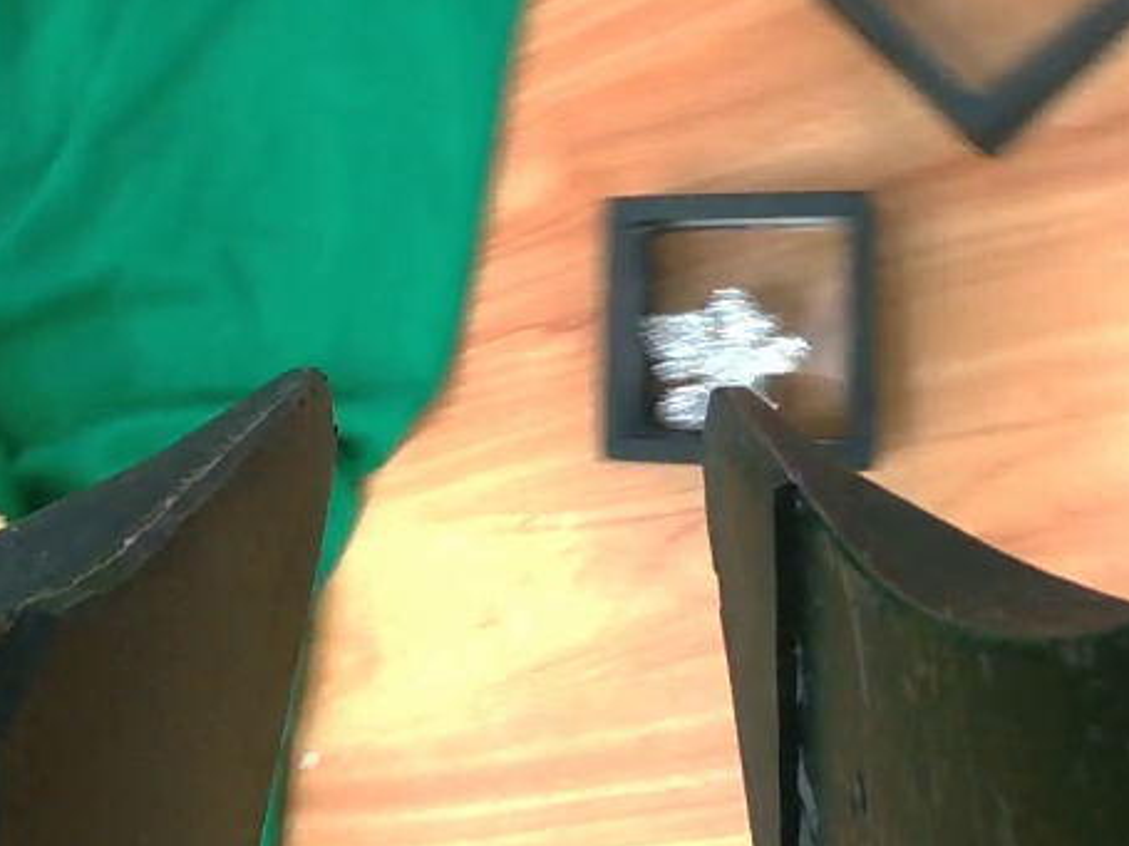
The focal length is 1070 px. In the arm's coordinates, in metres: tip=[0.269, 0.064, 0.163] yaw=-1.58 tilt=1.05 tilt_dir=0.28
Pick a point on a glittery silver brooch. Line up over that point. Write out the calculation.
Glittery silver brooch: pixel (715, 348)
Where the gripper would land: (790, 388)
Offset right in the image ≈ -0.014 m
Offset up in the image ≈ 0.011 m
Image right, in the arm's axes = (cos(yaw), sin(yaw)) = (cos(-1.58), sin(-1.58)) = (-0.009, -1.000)
Image up, in the arm's axes = (-sin(yaw), cos(yaw)) = (1.000, -0.009)
Move = offset right × image right + offset up × image up = -0.014 × (-0.009, -1.000) + 0.011 × (1.000, -0.009) = (0.011, 0.014) m
New position = tip + move = (0.269, 0.064) + (0.011, 0.014) = (0.280, 0.078) m
Length of the move = √(0.011² + 0.014²) = 0.018 m
Lined up already (within 0.02 m)? 0.018 < 0.02, so yes
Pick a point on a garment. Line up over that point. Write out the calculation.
Garment: pixel (160, 212)
Where the gripper would land: (790, 388)
Offset right in the image ≈ -0.226 m
Offset up in the image ≈ 0.064 m
Image right, in the arm's axes = (cos(yaw), sin(yaw)) = (cos(-1.58), sin(-1.58)) = (-0.009, -1.000)
Image up, in the arm's axes = (-sin(yaw), cos(yaw)) = (1.000, -0.009)
Move = offset right × image right + offset up × image up = -0.226 × (-0.009, -1.000) + 0.064 × (1.000, -0.009) = (0.066, 0.225) m
New position = tip + move = (0.269, 0.064) + (0.066, 0.225) = (0.335, 0.289) m
Length of the move = √(0.066² + 0.225²) = 0.234 m
Lined up already (within 0.02 m)? 0.234 ≥ 0.02, so no
